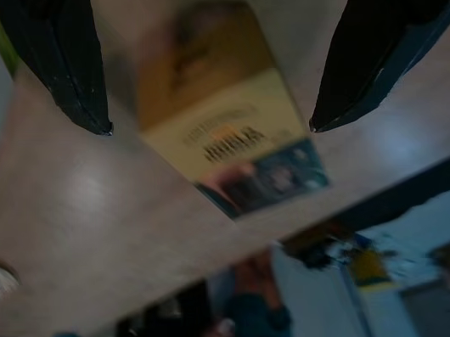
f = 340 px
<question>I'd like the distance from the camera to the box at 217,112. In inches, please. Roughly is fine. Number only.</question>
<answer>7</answer>
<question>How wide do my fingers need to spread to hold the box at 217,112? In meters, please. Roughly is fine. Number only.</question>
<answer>0.08</answer>
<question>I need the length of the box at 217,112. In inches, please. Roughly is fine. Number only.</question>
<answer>6</answer>
